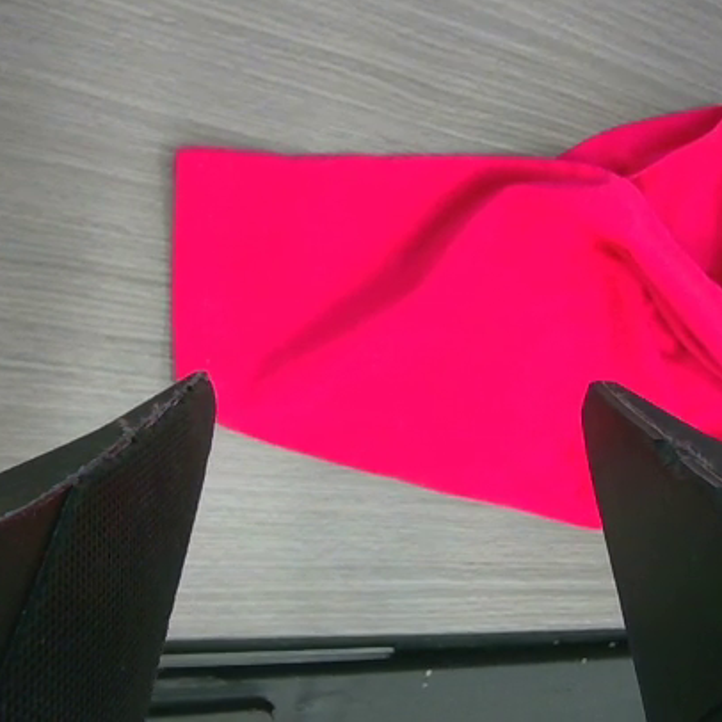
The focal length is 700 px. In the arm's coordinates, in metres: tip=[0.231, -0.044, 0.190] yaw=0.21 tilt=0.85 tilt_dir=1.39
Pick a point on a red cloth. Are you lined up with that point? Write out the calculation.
Red cloth: at (404, 317)
Spot straight below the gripper: (247, 301)
Gap right in the image ≈ 0.075 m
Gap up in the image ≈ -0.011 m
Image right, in the arm's axes = (cos(yaw), sin(yaw)) = (cos(0.21), sin(0.21)) = (0.978, 0.208)
Image up, in the arm's axes = (-sin(yaw), cos(yaw)) = (-0.208, 0.978)
Move = gap right × image right + gap up × image up = 0.075 × (0.978, 0.208) + (-0.011) × (-0.208, 0.978) = (0.076, 0.005) m
Goal = tip + move = (0.231, -0.044) + (0.076, 0.005) = (0.307, -0.039) m
Length of the move = √(0.076² + 0.005²) = 0.076 m
Lined up (within 0.02 m)? 0.076 ≥ 0.02, so no
